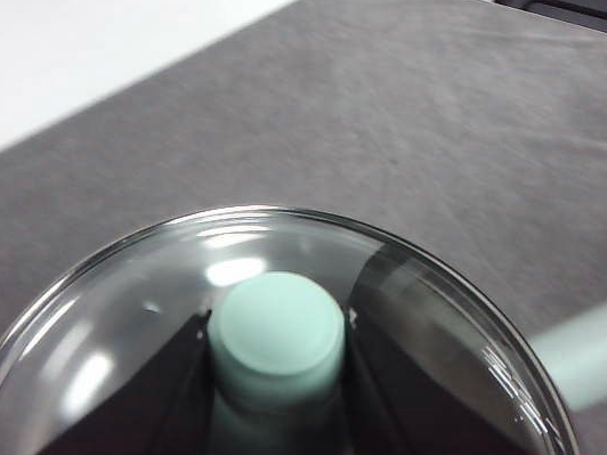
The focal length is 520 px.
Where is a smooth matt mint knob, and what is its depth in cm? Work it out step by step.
Position in the image: (275, 327)
Endpoints: (275, 273), (275, 412)
Size in pixels = 412 - 273 = 139 px
Physical size ≈ 2.7 cm
Depth = focal length * physical size / size in pixels = 520 * 2.7 / 139 = 10.1 cm
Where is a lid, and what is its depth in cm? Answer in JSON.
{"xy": [100, 322], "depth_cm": 15.5}
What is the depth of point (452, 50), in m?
0.595
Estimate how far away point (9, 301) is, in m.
0.352
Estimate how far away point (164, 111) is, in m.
0.519
